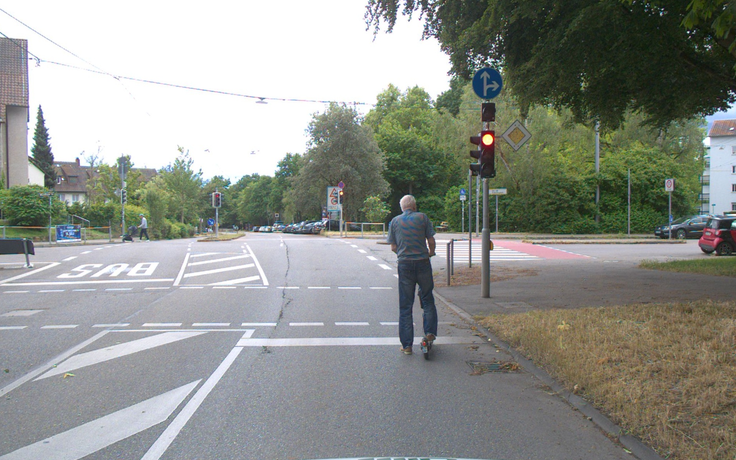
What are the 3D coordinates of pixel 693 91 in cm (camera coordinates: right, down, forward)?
(851, -345, 1631)

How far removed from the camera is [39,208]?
115 feet

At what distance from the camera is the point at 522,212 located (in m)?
43.4

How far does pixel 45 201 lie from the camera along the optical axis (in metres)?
35.8

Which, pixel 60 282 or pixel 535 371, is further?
pixel 60 282

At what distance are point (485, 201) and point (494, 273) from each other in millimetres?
26792

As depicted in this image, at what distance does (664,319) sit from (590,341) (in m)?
1.30

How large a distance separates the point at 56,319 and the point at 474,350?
21.4ft

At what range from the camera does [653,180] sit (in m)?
43.0

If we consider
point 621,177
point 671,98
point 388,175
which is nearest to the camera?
point 671,98

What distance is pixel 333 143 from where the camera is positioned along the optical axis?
51602mm

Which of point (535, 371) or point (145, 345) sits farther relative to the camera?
point (145, 345)

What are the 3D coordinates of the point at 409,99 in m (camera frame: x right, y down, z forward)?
(5.30, -15.75, 79.47)

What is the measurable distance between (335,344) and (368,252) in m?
17.2

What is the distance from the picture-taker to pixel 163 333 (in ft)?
28.2

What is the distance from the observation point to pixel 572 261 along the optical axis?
70.7 ft

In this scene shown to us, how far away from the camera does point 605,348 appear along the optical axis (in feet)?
20.4

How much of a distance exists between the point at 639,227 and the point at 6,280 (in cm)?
3870

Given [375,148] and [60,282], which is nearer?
[60,282]

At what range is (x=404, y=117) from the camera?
72.2m

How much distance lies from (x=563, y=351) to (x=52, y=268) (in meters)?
17.3

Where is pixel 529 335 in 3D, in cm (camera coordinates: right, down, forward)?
(185, 115, 719)

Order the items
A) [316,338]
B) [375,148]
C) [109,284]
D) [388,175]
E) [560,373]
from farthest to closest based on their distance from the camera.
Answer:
[388,175], [375,148], [109,284], [316,338], [560,373]
